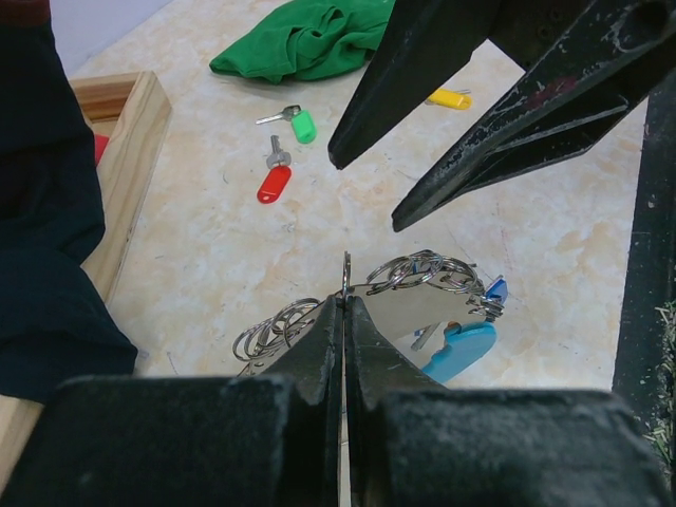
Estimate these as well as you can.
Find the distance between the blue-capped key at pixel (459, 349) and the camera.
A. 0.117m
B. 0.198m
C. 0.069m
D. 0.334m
B
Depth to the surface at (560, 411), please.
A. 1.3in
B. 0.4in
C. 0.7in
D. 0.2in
A
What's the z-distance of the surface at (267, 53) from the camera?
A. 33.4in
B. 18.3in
B
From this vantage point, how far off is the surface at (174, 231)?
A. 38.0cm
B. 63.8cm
A
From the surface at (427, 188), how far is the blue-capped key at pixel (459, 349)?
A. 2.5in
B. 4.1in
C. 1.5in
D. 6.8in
B
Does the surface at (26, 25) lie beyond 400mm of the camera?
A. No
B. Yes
A
